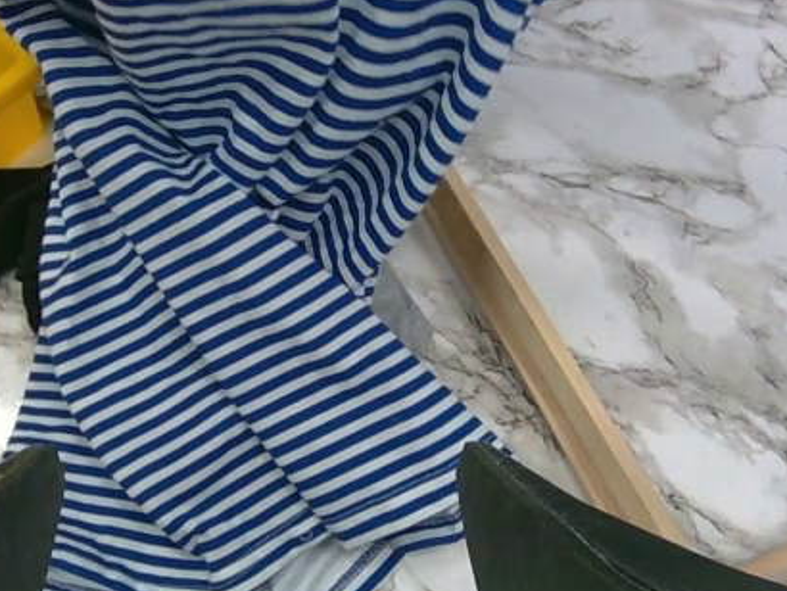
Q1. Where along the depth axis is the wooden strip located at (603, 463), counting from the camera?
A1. 35.1 centimeters.

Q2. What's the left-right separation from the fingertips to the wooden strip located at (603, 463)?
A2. 15.5 centimeters to the right.

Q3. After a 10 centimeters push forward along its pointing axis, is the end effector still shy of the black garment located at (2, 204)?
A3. Yes.

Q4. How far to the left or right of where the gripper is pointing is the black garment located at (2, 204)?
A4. 14.1 centimeters to the left.

